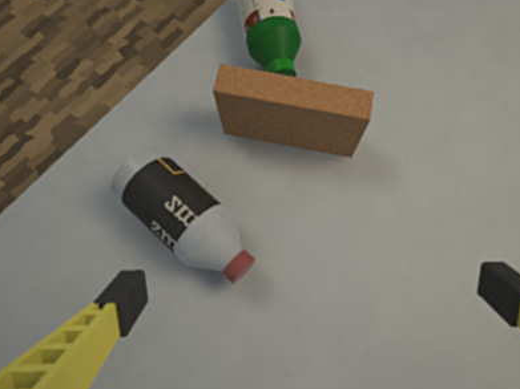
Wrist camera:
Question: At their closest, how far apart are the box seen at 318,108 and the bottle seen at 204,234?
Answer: about 2.4 inches

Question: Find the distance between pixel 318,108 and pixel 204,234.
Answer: about 5.7 inches

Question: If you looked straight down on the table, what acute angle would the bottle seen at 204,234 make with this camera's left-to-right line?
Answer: about 43°

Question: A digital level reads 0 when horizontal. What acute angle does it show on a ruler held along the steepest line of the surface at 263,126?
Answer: about 90°

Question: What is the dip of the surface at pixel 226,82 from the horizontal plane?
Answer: about 0°

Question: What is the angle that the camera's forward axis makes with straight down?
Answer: about 18°

